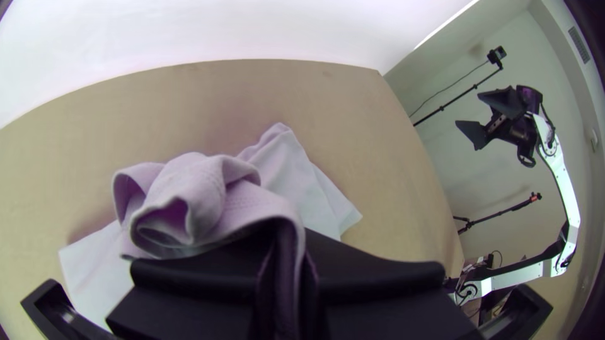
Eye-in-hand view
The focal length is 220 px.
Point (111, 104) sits 0.206 m from the camera.
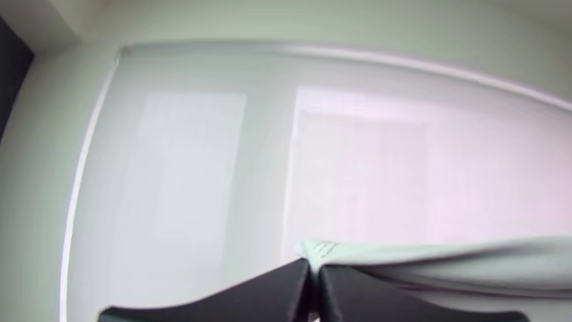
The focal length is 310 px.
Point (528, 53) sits 0.792 m from the camera.
